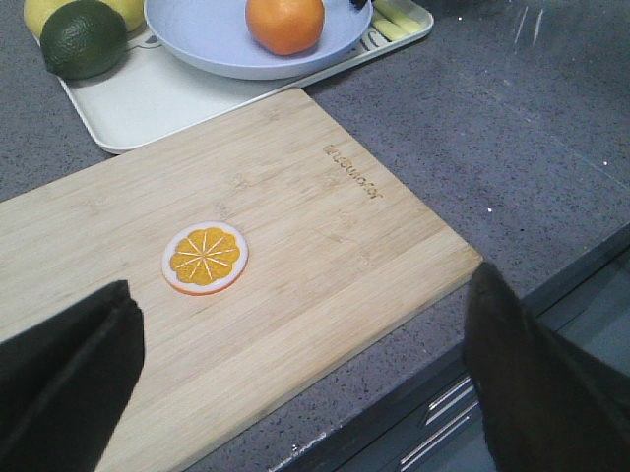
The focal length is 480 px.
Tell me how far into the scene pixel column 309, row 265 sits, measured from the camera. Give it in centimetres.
32.6 cm

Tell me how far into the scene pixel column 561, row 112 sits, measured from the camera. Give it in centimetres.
44.4 cm

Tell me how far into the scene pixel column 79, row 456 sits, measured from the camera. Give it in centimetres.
8.0 cm

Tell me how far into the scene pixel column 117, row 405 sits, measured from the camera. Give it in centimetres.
9.3 cm

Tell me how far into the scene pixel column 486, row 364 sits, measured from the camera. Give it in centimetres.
9.5 cm

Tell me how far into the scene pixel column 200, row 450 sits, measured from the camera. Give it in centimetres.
25.5 cm

